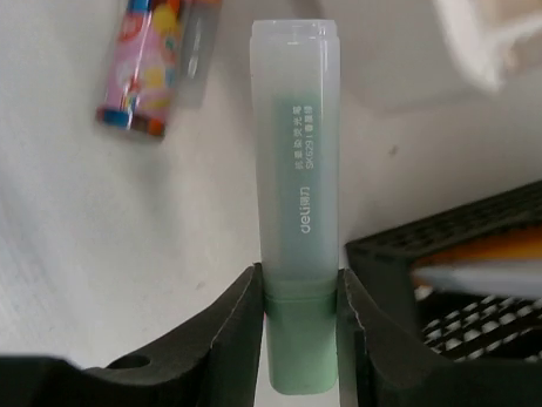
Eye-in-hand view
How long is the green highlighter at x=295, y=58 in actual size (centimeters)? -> approx. 11.6 cm
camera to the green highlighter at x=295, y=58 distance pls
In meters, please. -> approx. 0.118 m
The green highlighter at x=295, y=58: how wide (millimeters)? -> approx. 23 mm
